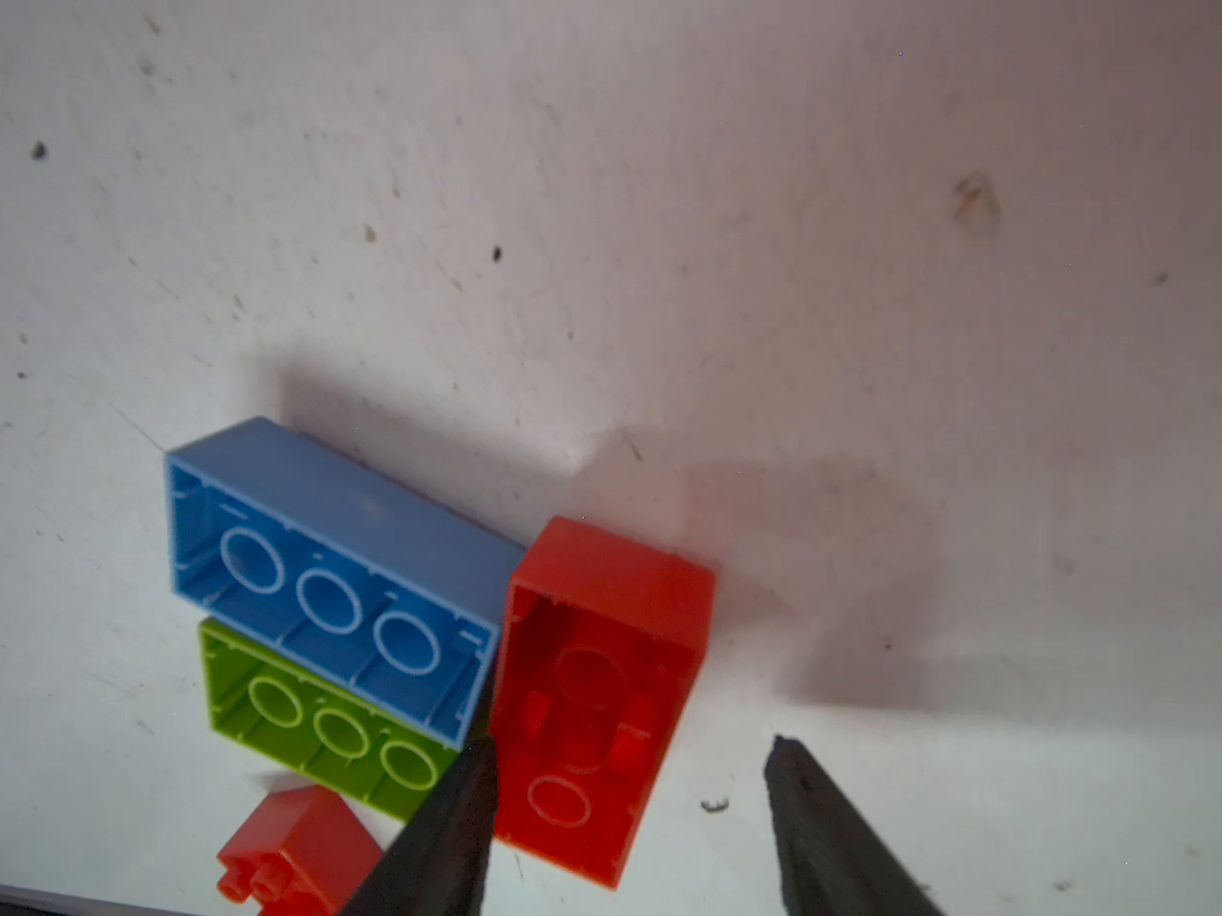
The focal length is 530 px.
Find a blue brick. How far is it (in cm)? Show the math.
Location: (350, 573)
Endpoints: (286, 656), (379, 474)
Span in the image = √((379 − 286)² + (656 − 474)²) = 204 px
Physical span ≈ 3.7 cm
Distance from the camera = focal length × physical span ÷ span in the image = 530 × 3.7 ÷ 204 = 9.6 cm
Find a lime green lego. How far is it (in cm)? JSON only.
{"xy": [277, 707], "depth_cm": 11.7}
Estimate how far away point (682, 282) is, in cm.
8.1
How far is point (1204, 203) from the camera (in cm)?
6.4
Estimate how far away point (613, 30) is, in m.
0.071
